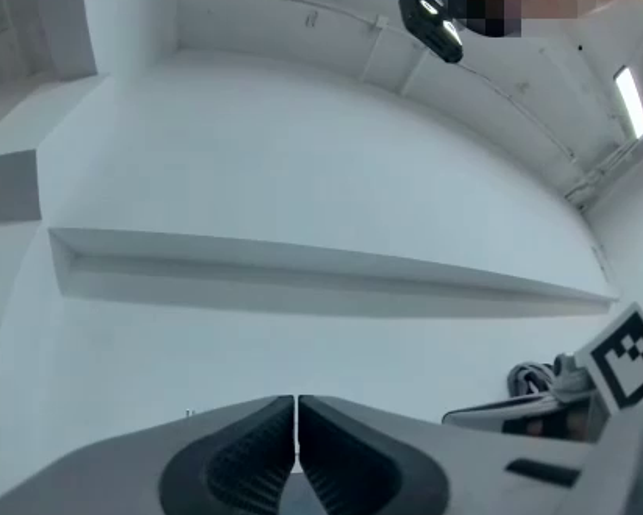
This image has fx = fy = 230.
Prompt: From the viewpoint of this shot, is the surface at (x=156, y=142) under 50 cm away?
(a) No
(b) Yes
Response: (a)

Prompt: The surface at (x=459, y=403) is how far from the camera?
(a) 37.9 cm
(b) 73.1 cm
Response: (b)

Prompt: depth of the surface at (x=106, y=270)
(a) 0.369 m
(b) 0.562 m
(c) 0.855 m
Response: (b)

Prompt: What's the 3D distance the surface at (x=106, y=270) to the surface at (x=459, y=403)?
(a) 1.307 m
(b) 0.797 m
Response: (a)

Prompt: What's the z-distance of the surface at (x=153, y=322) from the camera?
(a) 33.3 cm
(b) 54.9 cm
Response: (b)

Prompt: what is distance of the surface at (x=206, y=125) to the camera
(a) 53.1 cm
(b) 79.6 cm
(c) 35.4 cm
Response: (b)

